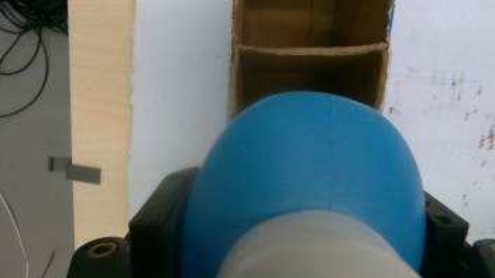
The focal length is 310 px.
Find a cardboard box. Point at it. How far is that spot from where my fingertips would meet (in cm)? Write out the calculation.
Where the fingertips would meet: at (278, 190), depth ≈ 11.4 cm
Cardboard box: at (295, 38), depth ≈ 33.6 cm
Ahead = object depth - fingertip depth = 33.6 - 11.4 = 22.2 cm
Right of the fingertips ≈ 3.7 cm
Down from the fingertips ≈ -15.2 cm
Distance = √(ahead² + right² + down²) = √(22.2² + 3.7² + (-15.2)²) = 27.2 cm
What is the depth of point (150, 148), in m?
0.375
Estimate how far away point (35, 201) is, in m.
1.099
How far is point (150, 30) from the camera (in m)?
0.351
